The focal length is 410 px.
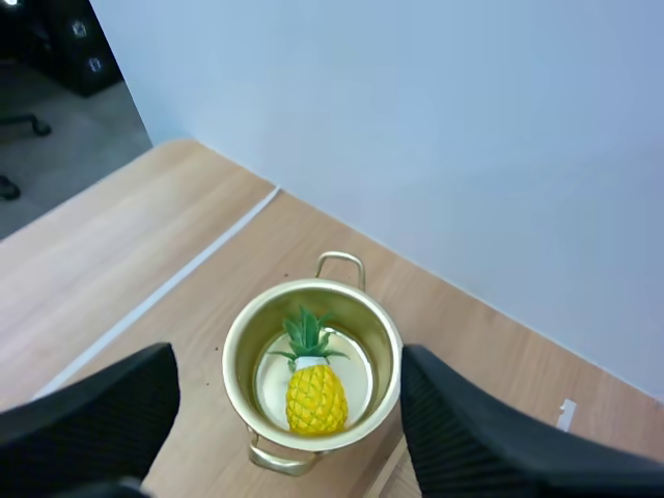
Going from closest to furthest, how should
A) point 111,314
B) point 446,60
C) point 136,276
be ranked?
point 446,60 → point 111,314 → point 136,276

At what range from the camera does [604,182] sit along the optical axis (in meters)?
0.32

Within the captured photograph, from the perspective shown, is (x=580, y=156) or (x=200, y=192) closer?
(x=580, y=156)

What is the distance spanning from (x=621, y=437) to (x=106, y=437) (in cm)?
50.0

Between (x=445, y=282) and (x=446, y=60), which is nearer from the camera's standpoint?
(x=446, y=60)

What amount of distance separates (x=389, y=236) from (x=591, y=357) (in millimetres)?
272

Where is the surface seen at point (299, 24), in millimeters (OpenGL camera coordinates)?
(-35, 225, -395)

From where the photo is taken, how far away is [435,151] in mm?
401

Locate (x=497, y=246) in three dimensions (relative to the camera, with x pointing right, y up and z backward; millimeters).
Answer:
(174, 6, -432)

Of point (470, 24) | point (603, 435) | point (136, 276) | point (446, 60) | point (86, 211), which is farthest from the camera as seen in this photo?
point (86, 211)

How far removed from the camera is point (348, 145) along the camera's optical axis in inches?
18.44

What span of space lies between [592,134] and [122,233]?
1.795ft

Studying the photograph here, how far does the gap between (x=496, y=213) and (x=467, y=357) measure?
0.556 ft

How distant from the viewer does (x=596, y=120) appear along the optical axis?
0.963 ft

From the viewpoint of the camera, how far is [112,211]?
1.880 ft

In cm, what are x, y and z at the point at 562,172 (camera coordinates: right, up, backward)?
(19.0, 6.6, -33.5)

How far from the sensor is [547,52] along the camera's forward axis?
0.928ft

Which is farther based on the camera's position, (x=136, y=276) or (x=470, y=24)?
(x=136, y=276)

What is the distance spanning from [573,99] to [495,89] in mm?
58

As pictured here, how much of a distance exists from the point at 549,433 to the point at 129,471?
0.09 m

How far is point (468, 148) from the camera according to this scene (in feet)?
1.23

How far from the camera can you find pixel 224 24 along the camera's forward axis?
0.46 metres

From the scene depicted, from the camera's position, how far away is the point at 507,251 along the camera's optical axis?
0.43m
